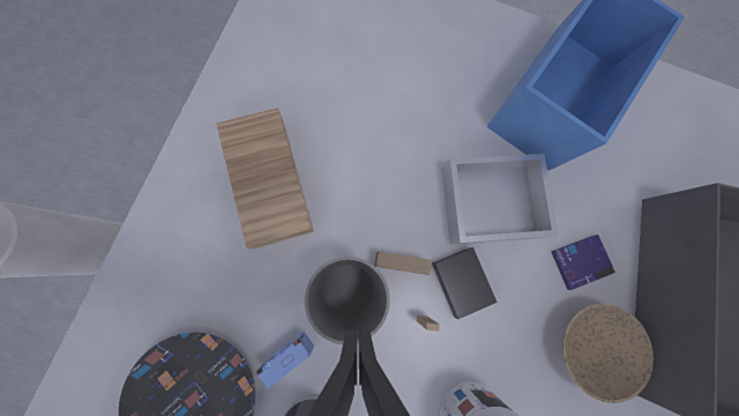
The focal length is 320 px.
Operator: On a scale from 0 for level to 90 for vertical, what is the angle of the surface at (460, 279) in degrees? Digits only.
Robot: 0
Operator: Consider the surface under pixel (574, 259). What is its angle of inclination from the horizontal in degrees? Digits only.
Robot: 0
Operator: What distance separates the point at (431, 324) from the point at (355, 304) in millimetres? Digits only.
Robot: 95
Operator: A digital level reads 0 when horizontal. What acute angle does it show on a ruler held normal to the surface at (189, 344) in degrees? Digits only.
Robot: 59
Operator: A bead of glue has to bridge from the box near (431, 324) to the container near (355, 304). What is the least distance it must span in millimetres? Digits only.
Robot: 53
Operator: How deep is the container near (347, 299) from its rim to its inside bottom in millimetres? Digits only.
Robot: 107
